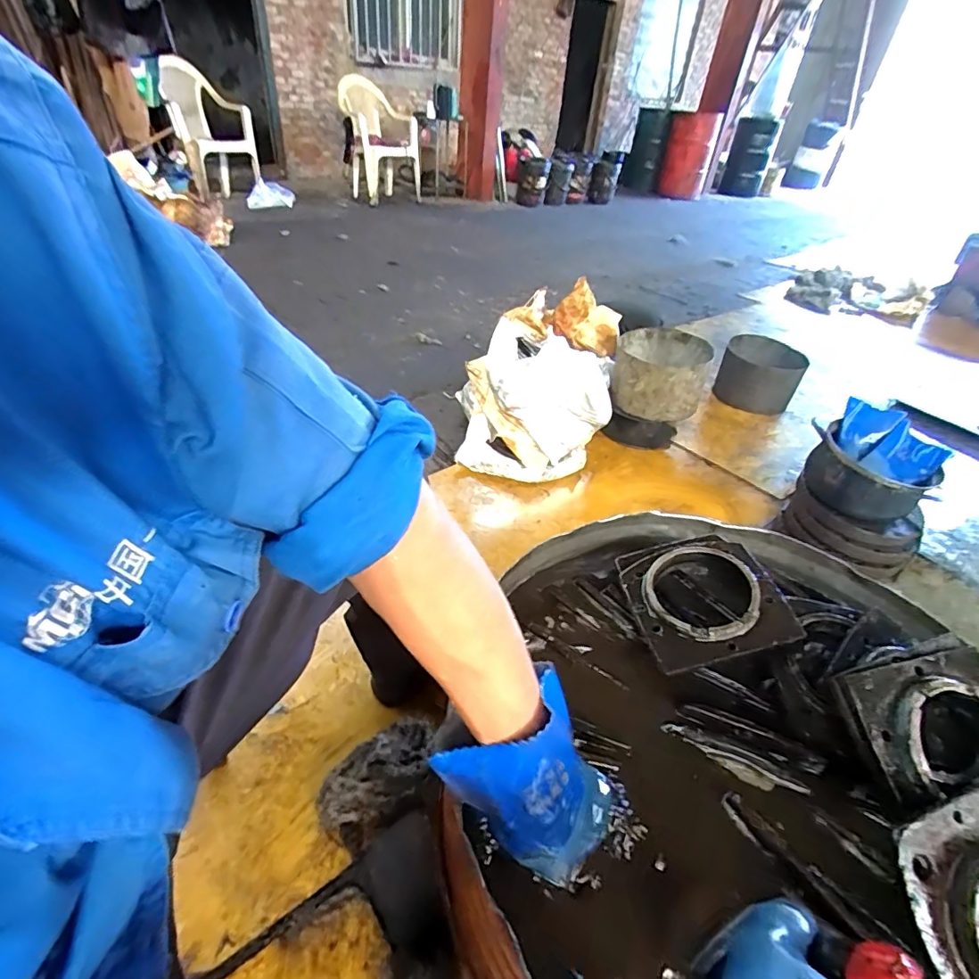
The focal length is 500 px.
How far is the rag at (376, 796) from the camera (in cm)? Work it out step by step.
Edge pixels: (320, 824), (436, 728)
True span ~ 23.3 cm
Span in the image = sqrt((436 - 320)**2 + (824 - 728)**2) = 151 px
Distance = focal length * true span / span in the image = 500 * 23.3 / 151 = 77.2 cm
